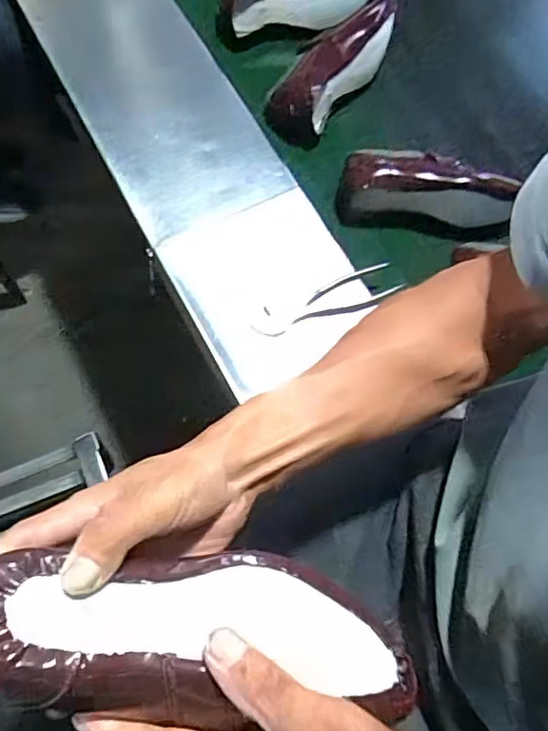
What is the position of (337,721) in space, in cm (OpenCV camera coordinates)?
(2.8, 16.4, 26.4)

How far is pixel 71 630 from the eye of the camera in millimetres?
267

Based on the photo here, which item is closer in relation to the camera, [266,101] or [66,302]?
[266,101]

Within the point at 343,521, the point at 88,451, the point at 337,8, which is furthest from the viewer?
the point at 88,451

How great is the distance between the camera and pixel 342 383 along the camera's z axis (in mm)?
395

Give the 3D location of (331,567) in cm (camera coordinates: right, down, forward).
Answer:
(4.5, 17.0, 48.1)

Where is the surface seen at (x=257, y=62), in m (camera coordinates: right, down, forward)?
(-0.034, -0.503, 0.978)

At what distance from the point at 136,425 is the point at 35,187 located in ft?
2.08

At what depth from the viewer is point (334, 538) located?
1.593 ft

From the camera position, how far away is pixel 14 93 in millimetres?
1117

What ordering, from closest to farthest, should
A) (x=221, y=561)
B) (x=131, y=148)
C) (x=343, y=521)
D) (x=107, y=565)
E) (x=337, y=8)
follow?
(x=107, y=565), (x=221, y=561), (x=343, y=521), (x=131, y=148), (x=337, y=8)

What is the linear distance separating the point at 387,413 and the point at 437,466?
0.12 meters

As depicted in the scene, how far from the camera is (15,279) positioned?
1447 millimetres

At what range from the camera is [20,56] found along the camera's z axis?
1052 millimetres

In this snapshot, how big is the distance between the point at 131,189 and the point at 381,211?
1.161ft

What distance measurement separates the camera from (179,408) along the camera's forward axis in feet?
4.71

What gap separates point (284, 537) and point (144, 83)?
680mm

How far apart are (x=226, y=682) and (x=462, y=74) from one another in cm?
109.9

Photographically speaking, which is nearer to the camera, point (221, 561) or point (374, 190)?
point (221, 561)

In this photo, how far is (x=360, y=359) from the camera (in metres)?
0.40

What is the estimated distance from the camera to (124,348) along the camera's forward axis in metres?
1.34

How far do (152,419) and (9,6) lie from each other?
2.974ft

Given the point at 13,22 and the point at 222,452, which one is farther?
the point at 13,22
